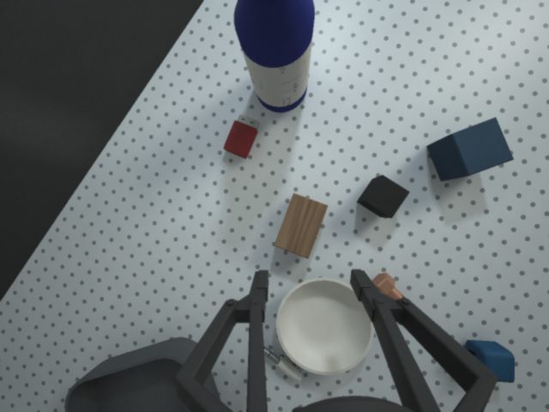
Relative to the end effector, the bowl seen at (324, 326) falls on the right.
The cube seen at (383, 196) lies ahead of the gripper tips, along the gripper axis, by 2.4 in.
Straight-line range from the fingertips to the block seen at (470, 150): 7.0 in.
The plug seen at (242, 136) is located 6.2 in from the end effector's fingertips.
